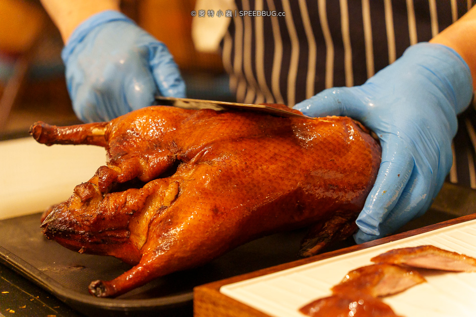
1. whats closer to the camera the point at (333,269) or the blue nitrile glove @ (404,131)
point at (333,269)
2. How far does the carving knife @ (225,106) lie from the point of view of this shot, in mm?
544
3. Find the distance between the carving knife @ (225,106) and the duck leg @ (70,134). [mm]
156
